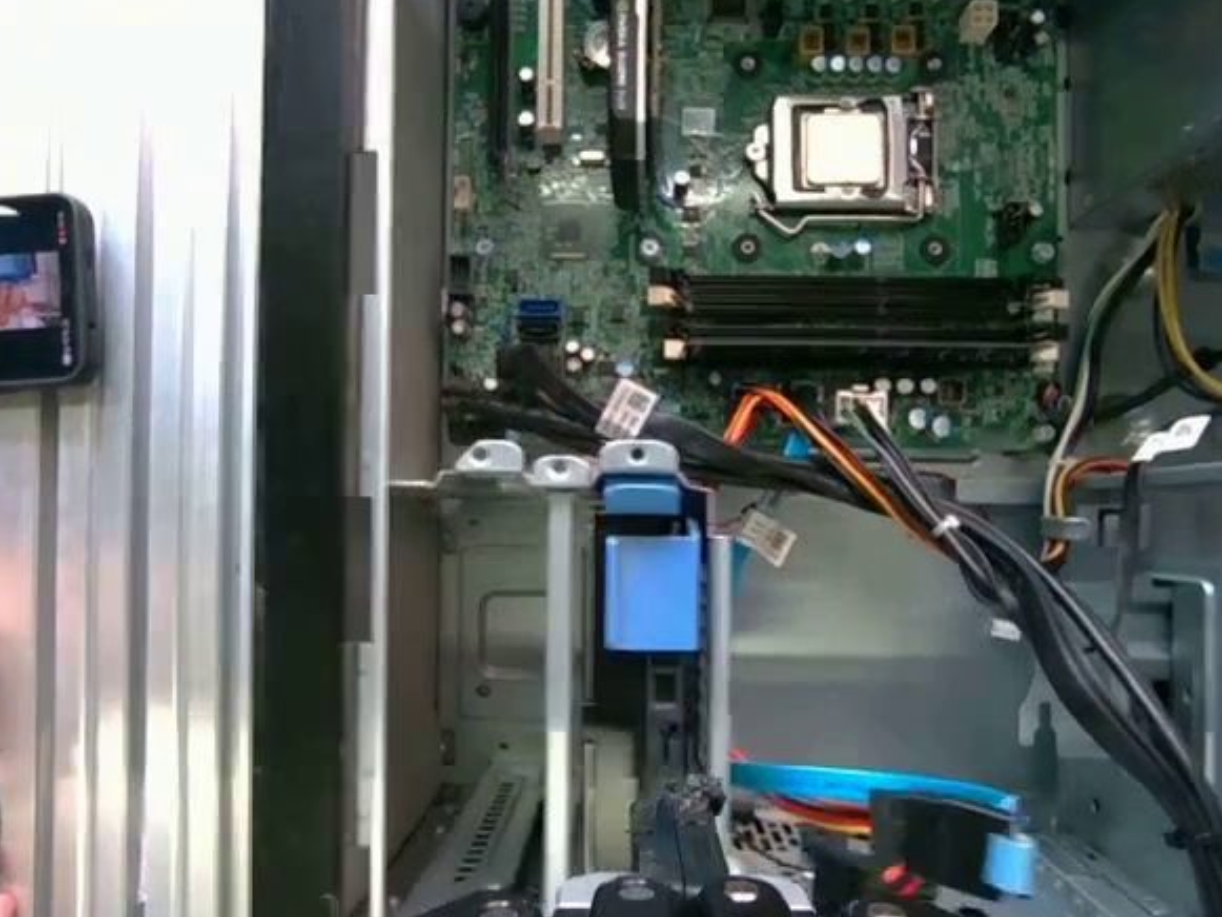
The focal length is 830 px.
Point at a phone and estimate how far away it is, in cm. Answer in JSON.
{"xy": [17, 287], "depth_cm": 34.1}
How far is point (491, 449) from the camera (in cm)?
18.9
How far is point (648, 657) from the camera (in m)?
0.195
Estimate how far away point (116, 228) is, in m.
0.352
